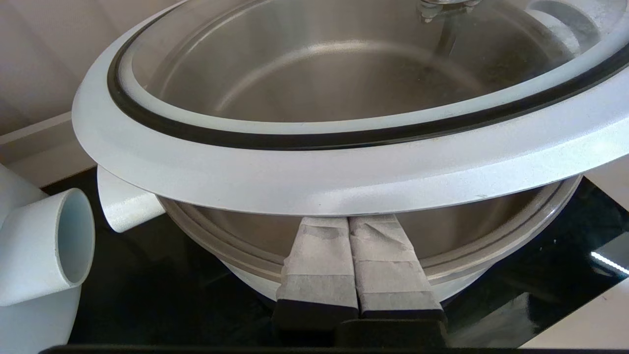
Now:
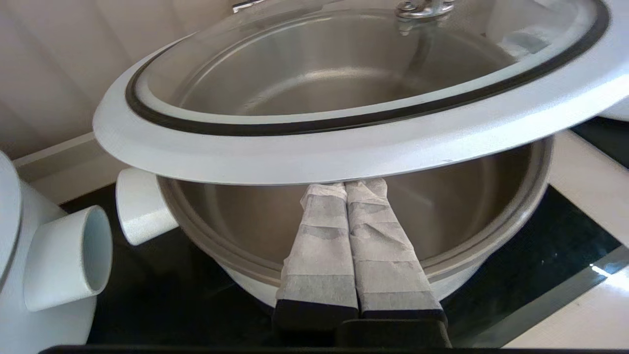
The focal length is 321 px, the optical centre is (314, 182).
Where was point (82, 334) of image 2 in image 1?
[65, 327]
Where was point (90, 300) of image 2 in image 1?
[71, 290]
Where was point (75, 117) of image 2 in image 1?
[59, 94]
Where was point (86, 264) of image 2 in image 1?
[64, 254]
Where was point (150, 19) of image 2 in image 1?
out of view
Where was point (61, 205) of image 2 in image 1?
[42, 189]
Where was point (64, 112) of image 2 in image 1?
[44, 87]
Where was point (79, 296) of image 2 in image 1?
[56, 289]
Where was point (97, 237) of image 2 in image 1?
[78, 224]
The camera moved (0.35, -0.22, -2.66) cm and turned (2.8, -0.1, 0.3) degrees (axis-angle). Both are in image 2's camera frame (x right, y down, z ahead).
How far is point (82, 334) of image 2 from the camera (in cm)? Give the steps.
In image 1: (65, 327)
Lens distortion: small
Corrected for the turn = (65, 327) rotated by (-2.8, 0.1, -0.3) degrees = (61, 347)
Disparity in x = 61 - 82 = -21 px
Pixels from centre = 61 - 314 = -253 px
Depth = (focal length * move right - pixels from centre * move ahead) / disparity = (321 * 0.35 - (-253) * (-2.66)) / (-21) = (112.35 - 672.98) / (-21) = -560.63 / (-21) = 26.7 cm
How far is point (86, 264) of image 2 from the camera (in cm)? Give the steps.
In image 1: (64, 254)
Lens distortion: small
Corrected for the turn = (64, 254) rotated by (-2.8, 0.1, -0.3) degrees = (62, 272)
Disparity in x = 62 - 86 = -24 px
Pixels from centre = 62 - 314 = -252 px
Depth = (focal length * move right - pixels from centre * move ahead) / disparity = (321 * 0.35 - (-252) * (-2.66)) / (-24) = (112.35 - 670.32) / (-24) = -557.97 / (-24) = 23.2 cm
